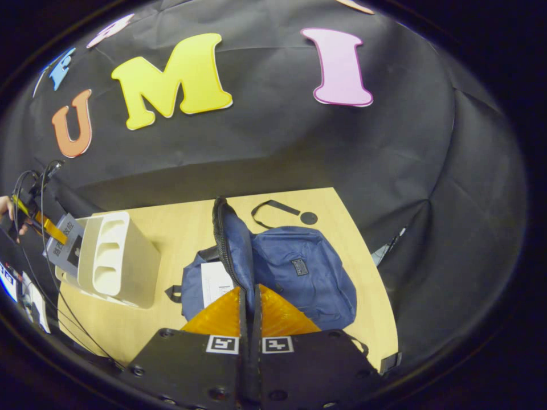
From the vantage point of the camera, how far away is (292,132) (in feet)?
1.786

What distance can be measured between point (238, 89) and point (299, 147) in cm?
28.2

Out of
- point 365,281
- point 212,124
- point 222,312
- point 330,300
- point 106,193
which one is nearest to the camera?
point 222,312

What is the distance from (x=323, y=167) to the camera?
25.94 inches

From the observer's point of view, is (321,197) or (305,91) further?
(321,197)

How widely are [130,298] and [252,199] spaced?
562mm

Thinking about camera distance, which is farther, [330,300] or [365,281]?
[365,281]

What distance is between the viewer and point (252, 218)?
63.1 centimetres

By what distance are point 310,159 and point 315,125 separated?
13.9 centimetres

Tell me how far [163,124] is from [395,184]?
35.37 inches

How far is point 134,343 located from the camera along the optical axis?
25.6 centimetres

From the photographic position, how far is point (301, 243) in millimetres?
505

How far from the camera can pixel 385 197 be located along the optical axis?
2.390ft

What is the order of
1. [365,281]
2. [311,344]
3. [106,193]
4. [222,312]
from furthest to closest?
[106,193]
[365,281]
[222,312]
[311,344]

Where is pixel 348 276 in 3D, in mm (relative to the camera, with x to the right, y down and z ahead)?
(194, 194, 412)

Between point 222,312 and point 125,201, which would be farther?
point 125,201

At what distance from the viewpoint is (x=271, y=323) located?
8.3 cm

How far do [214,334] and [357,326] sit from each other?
1.471 ft

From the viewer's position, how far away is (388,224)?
0.850 metres

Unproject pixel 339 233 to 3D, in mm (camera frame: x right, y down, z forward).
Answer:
(219, 100, 579)

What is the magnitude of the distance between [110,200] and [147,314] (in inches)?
24.45

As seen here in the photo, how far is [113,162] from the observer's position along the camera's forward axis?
20.16 inches

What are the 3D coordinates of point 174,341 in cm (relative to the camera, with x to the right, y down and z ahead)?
(-4.1, 6.7, 5.1)
